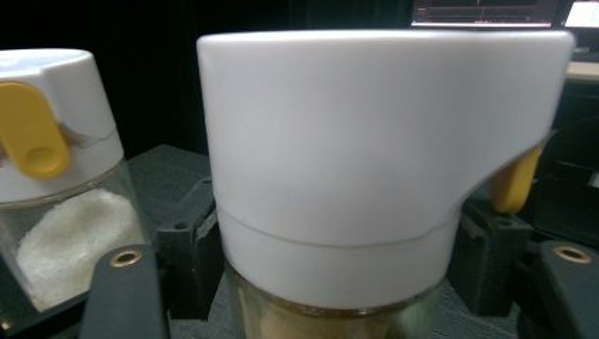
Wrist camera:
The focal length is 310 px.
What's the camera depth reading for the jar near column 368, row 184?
2.0 in
